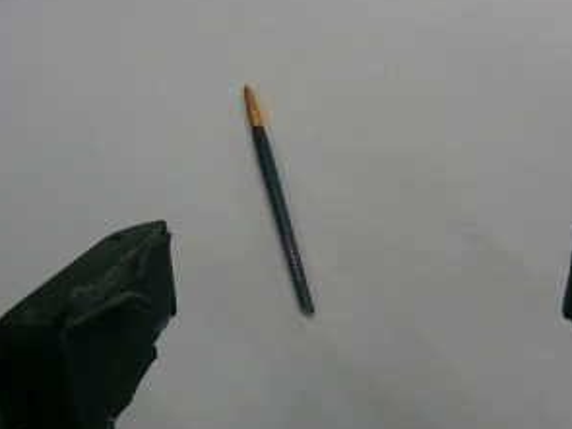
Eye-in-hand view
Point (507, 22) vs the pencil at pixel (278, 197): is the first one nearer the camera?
no
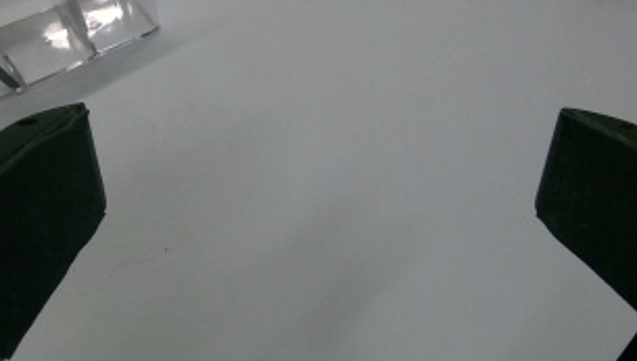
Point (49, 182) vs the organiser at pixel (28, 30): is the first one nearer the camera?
yes
